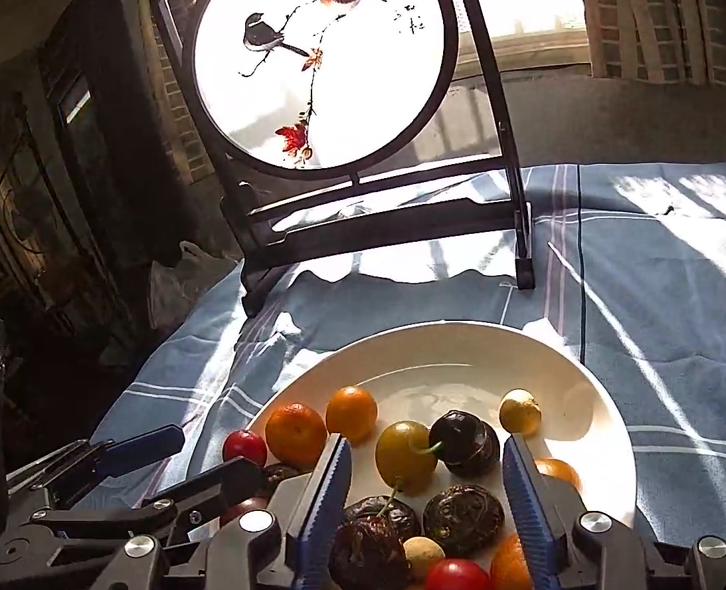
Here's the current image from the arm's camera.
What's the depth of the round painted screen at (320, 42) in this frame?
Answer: 36.7 cm
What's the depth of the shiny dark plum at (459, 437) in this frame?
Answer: 21.0 cm
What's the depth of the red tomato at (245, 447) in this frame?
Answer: 24.9 cm
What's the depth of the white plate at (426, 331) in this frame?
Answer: 30.3 cm
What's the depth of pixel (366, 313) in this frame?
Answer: 42.3 cm
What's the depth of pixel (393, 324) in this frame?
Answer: 39.3 cm
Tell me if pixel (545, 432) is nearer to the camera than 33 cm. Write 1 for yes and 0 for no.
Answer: 1
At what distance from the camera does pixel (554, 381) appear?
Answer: 22.9 cm
